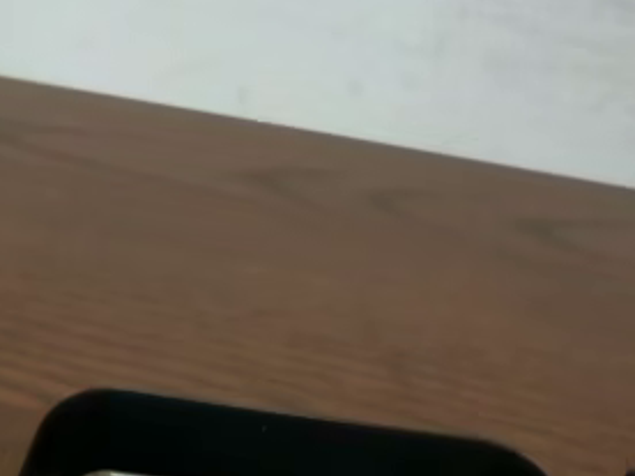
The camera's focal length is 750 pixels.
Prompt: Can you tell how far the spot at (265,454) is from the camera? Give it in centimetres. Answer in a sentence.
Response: The z-distance from the camera to the spot at (265,454) is 28.2cm.

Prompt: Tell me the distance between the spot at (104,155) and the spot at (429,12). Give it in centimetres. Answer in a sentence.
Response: The distance of the spot at (104,155) from the spot at (429,12) is about 25.8cm.

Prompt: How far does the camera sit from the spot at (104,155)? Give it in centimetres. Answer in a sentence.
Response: The depth of the spot at (104,155) is 51.7cm.

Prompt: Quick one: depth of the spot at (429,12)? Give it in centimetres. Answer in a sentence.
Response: The spot at (429,12) appears at a camera distance of 55.7cm.

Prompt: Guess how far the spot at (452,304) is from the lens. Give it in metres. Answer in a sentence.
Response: The camera is separated from the spot at (452,304) by 0.438m.

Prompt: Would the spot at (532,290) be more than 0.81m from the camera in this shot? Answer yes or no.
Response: no

